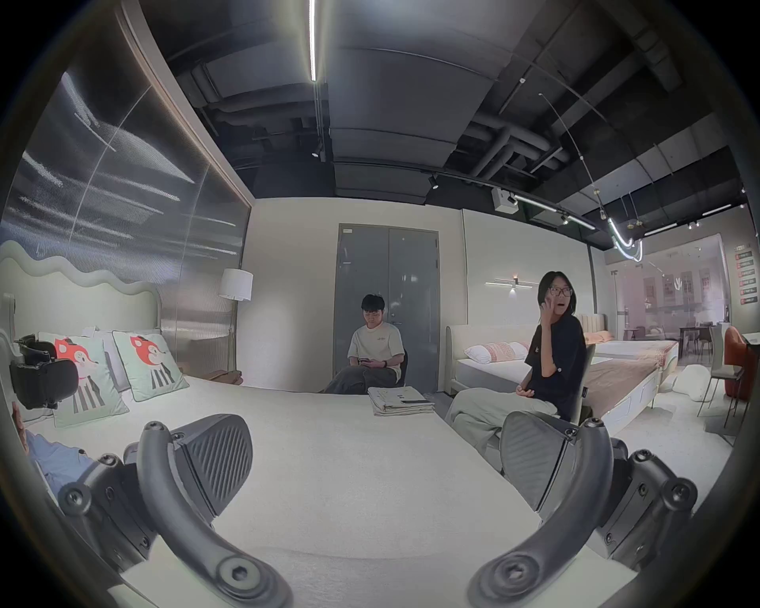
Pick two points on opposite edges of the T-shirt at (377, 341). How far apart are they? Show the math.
Real size ~ 44.9 cm
Opposite edges: (351, 341), (401, 341)
Size in the image = 401 - 351 = 50 px
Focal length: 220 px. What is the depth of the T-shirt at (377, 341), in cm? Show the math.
Distance = focal length * real size / size in the image = 220 * 44.9 / 50 = 197.6 cm
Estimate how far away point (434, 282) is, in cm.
308.7
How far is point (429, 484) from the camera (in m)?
0.470
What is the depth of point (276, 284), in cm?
279.7
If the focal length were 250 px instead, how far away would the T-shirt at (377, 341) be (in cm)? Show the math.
Distance = focal length * real size / size in the image = 250 * 44.9 / 50 = 224.5 cm
